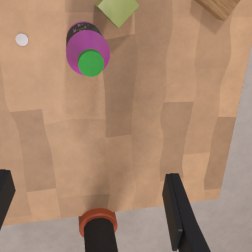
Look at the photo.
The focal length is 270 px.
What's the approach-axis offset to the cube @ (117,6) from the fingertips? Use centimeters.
32.9

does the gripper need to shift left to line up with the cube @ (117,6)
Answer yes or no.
No.

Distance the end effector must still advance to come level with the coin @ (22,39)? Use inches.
13.5

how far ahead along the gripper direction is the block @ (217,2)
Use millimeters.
375

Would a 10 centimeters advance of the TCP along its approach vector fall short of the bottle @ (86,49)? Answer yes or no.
Yes.

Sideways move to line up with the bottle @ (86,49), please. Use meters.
left 0.021

